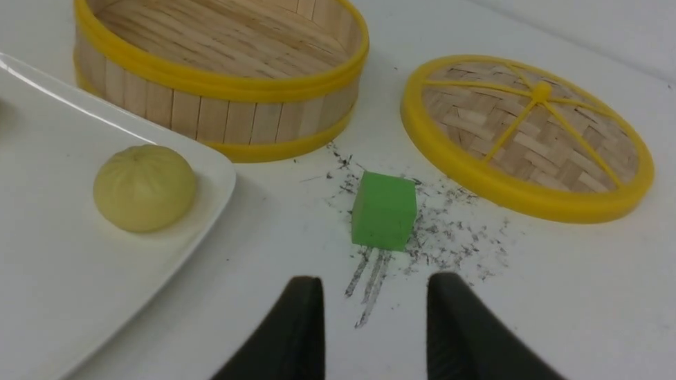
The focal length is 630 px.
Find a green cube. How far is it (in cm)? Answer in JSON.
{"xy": [383, 212], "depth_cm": 38.9}
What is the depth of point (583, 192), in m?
0.472
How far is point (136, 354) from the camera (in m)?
0.309
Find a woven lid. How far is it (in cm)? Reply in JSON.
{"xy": [531, 142], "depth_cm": 49.4}
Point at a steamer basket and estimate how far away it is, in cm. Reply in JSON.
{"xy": [223, 42], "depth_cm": 51.8}
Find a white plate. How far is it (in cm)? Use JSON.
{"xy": [23, 279], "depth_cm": 32.4}
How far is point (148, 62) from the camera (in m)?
0.404
